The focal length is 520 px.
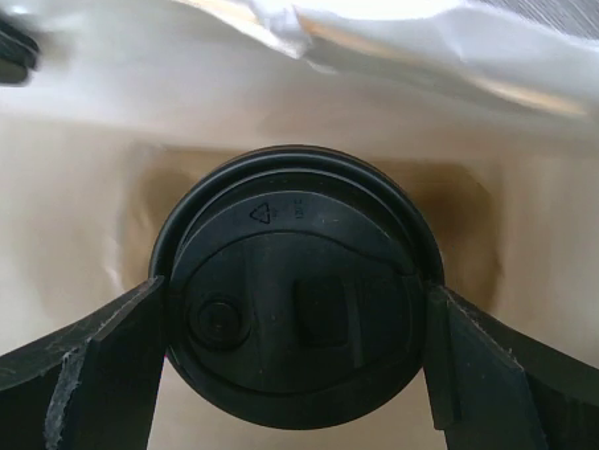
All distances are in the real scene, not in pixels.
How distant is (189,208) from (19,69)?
5.7 cm

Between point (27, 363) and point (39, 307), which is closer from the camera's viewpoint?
point (27, 363)

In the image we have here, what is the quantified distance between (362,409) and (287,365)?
2.5cm

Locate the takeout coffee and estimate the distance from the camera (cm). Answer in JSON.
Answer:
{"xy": [279, 277], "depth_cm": 14.0}

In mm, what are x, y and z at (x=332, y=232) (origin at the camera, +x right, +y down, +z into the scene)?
(9, 2, 136)

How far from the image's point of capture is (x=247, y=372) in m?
0.146

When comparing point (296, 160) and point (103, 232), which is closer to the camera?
point (296, 160)

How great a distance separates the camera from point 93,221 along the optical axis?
29.6 cm

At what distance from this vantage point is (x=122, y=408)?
107 mm

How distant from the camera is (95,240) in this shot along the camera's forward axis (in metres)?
0.299

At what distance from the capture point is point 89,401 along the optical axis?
0.091 metres

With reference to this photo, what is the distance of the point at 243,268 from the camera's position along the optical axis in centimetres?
14.0

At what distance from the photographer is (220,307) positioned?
0.143 meters

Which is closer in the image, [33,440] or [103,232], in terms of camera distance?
[33,440]

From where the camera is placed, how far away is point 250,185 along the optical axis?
0.140 meters

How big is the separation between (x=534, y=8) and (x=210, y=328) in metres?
0.390

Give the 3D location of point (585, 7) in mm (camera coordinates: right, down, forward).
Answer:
(227, -173, 406)

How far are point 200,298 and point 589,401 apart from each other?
10.1 centimetres
